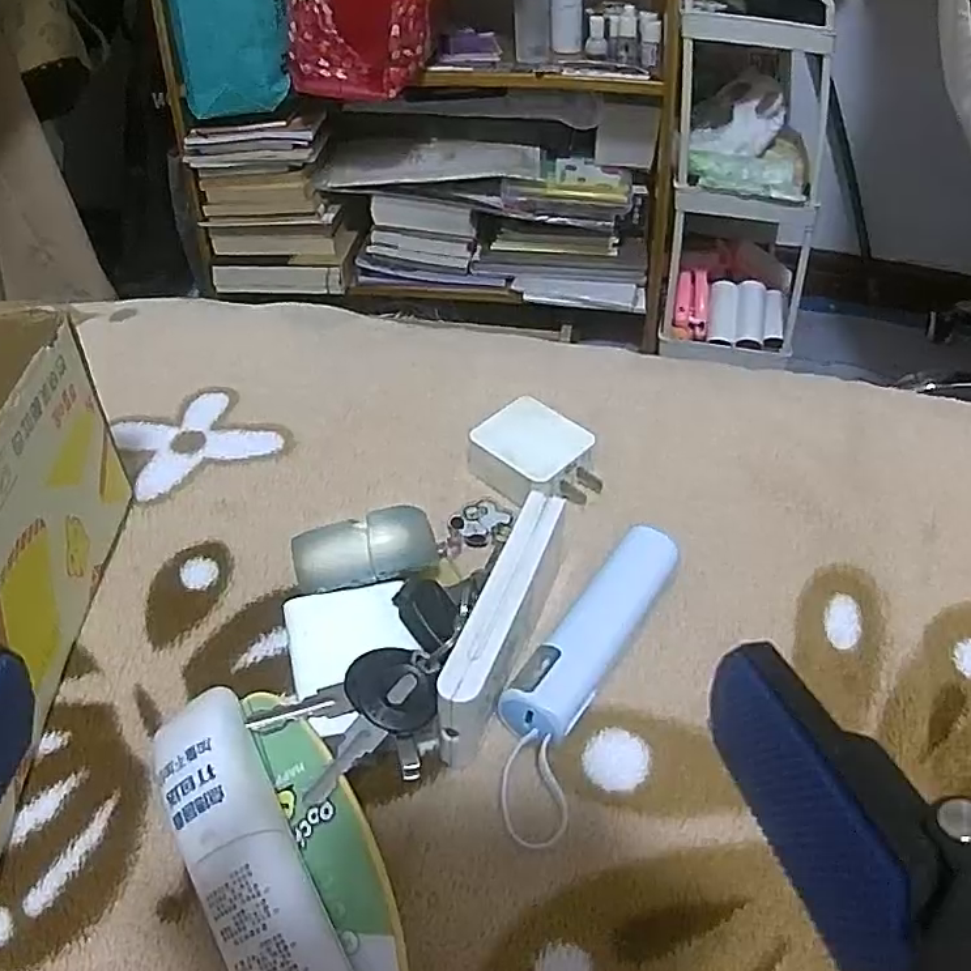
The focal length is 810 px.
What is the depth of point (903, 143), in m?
1.056
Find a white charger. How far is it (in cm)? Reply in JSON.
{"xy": [527, 446], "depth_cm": 38.6}
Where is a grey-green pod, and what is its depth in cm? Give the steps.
Location: (363, 550)
Endpoints: (291, 562), (434, 535)
Span in the image = √((434 − 291)² + (562 − 535)²) = 146 px
True span ≈ 5.8 cm
Depth = focal length × true span ÷ span in the image = 810 × 5.8 ÷ 146 = 32.2 cm
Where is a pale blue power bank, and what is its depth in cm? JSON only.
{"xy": [592, 629], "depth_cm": 29.6}
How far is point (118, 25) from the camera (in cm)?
110.2
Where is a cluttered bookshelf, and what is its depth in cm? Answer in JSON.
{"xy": [430, 77], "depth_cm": 97.2}
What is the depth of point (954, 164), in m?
1.041
